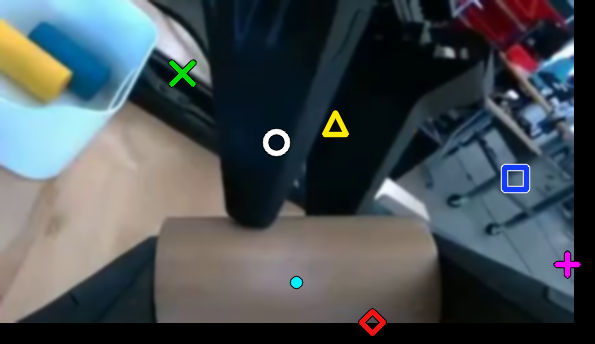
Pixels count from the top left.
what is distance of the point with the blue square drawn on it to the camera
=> 371.2 cm
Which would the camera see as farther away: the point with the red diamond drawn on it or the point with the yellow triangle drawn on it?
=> The point with the yellow triangle drawn on it
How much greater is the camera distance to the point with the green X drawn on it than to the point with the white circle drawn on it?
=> 31.8 cm
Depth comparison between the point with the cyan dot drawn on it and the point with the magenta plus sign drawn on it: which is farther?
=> The point with the magenta plus sign drawn on it
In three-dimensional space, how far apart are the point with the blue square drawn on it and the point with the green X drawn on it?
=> 384.5 cm
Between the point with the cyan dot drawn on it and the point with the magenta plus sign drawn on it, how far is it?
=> 474.5 cm
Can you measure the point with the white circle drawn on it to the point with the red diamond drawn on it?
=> 4.3 cm
